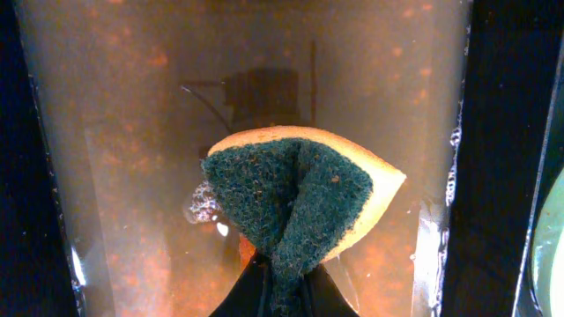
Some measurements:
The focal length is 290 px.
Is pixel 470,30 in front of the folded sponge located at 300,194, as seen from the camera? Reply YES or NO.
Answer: NO
